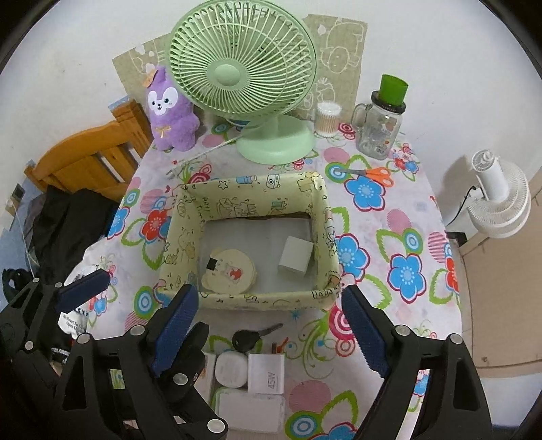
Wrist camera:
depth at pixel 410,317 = 9.9 in
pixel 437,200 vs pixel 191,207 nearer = pixel 191,207
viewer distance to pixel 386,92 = 10.7 in
